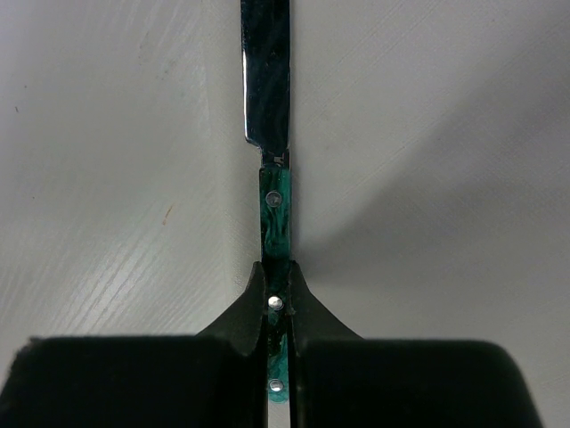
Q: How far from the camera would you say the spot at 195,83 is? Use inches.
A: It's 5.3 in away.
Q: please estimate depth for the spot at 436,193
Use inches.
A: I'd say 5.1 in.
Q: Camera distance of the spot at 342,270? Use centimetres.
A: Estimated at 14.8 cm.
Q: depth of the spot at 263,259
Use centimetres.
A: Close to 14.1 cm.
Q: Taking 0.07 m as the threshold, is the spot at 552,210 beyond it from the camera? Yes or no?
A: yes
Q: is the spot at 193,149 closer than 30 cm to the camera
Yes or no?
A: yes
